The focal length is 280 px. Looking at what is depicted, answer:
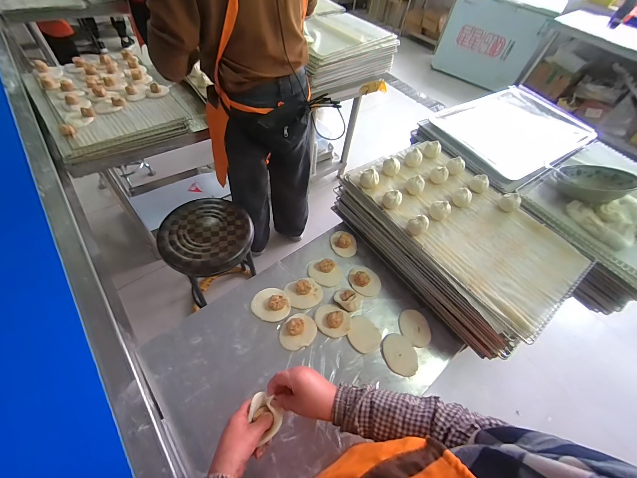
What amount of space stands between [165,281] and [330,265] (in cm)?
114.9

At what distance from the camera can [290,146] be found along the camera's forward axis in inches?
39.81

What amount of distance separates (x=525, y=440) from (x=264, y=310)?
0.544 metres

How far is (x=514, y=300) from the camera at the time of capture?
0.643 metres

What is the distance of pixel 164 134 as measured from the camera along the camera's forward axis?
1041mm

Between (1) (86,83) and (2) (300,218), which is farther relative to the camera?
(2) (300,218)

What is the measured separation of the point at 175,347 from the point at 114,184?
868 mm

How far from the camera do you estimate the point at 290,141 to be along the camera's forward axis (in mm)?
994

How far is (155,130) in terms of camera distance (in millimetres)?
1022

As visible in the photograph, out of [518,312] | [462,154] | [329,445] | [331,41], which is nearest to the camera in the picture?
[329,445]

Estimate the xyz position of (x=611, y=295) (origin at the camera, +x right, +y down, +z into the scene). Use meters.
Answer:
(0.847, 0.162, 0.798)

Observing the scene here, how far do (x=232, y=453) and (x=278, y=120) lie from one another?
2.936 ft

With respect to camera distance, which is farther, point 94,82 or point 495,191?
point 94,82

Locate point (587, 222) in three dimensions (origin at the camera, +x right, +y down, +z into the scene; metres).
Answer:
(0.829, -0.050, 0.851)

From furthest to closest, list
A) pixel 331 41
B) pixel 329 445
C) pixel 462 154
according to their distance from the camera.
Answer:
pixel 331 41
pixel 462 154
pixel 329 445

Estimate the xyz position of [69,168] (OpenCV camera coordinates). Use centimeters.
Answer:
(-82.5, -23.5, 91.4)

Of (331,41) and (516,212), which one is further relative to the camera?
(331,41)

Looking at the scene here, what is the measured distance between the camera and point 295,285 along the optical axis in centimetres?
72.9

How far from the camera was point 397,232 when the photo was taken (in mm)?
754

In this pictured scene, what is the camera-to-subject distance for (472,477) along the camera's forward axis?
0.222m

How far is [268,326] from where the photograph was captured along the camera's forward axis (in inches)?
26.67

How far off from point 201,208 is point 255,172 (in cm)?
25.8

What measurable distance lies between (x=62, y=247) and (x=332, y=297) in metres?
0.704
